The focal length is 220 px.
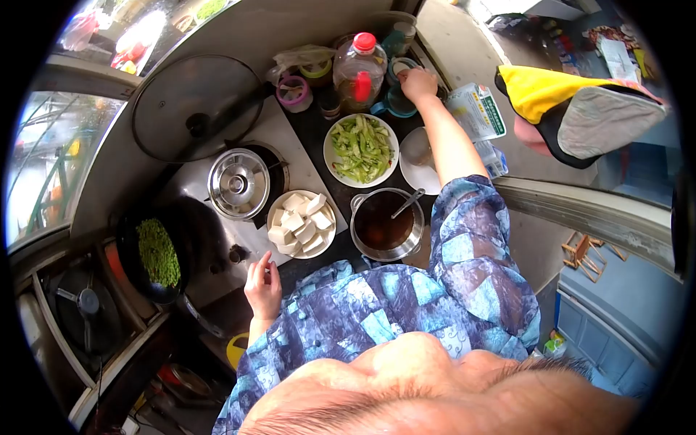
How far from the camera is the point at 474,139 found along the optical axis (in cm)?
49.5

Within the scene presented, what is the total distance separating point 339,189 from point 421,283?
40.9cm

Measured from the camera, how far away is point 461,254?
0.234 meters

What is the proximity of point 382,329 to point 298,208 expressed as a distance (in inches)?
15.50

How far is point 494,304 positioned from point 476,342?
39 millimetres

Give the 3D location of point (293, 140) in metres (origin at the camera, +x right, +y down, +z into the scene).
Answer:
(-0.149, -0.216, 0.553)

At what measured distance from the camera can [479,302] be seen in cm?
17.8

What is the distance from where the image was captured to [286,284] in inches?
25.75

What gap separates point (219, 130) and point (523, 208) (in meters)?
0.808

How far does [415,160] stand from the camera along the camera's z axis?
1.793ft

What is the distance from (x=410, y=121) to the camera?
1.788 feet

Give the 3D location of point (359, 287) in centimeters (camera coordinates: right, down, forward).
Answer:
(1.3, 8.4, 28.1)

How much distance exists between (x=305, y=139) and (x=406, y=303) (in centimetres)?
49.3

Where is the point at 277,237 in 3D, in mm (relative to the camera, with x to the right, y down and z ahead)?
(-181, 37, 535)

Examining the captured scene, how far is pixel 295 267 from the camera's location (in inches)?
25.50

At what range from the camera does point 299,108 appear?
0.521 m

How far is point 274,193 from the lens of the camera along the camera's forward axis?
1.794 feet

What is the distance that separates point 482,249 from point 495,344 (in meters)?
0.110
